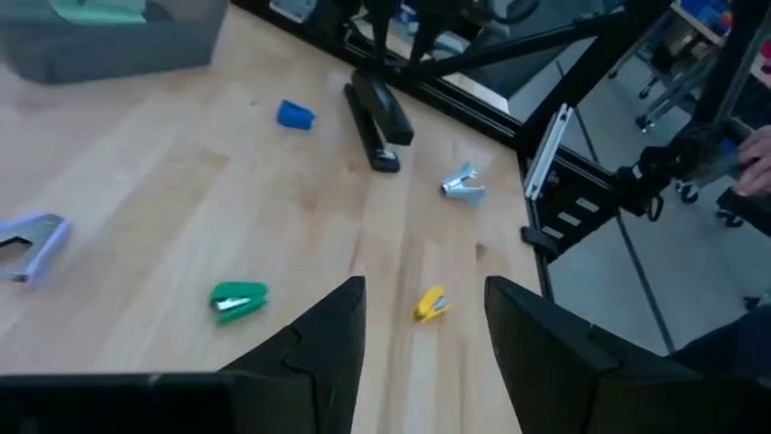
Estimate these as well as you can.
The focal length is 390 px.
Is the grey bin at 57,52 located up or down from the purple staple remover, as seen in the picture? Answer: up
Which sideways direction should the gripper take to stay clear of the purple staple remover? Answer: right
Direction to move the grey bin at 57,52 so it's aligned with the gripper (right/left, image frame)? Answer: right
